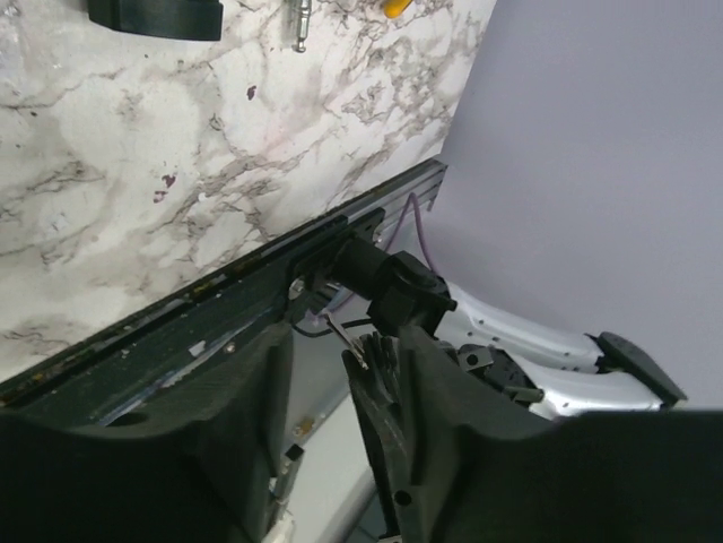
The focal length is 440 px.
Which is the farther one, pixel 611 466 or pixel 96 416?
pixel 96 416

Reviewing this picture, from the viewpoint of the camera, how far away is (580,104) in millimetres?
610

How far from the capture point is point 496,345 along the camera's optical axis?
1.585ft

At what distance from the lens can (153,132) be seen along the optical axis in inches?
9.51

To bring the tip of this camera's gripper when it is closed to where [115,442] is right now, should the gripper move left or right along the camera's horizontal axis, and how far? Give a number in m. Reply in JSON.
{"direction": "left", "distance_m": 0.021}

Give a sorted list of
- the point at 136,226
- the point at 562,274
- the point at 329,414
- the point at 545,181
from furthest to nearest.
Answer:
the point at 329,414
the point at 562,274
the point at 545,181
the point at 136,226

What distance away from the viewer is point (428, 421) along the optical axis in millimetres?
100

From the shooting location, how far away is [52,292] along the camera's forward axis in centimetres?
23.9

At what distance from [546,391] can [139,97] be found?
360 mm

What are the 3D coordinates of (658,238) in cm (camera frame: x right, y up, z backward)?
(42.4, 5.6, -63.6)

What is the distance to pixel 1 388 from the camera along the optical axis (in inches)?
9.57

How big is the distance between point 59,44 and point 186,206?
0.122 m

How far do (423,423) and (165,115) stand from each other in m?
0.222

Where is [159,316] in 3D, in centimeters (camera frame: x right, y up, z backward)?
(-15.3, -2.9, -32.9)

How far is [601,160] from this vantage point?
2.058 ft

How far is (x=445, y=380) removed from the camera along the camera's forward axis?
0.095 m

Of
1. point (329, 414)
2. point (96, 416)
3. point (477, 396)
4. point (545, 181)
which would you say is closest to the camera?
point (477, 396)

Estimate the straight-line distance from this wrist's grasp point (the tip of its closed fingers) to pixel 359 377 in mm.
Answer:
93

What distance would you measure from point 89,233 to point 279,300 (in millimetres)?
255

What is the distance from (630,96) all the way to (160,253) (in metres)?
0.604

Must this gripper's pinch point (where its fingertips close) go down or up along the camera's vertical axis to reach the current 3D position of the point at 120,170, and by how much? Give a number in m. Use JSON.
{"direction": "up", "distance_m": 0.076}

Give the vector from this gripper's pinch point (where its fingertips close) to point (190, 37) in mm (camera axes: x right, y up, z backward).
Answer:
(-72, 127, -49)

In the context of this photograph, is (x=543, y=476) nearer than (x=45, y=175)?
Yes

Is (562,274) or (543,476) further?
(562,274)

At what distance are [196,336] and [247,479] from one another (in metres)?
0.305

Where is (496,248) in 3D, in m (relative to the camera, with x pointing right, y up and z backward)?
(0.228, 0.050, -0.770)

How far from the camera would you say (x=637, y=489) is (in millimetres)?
32
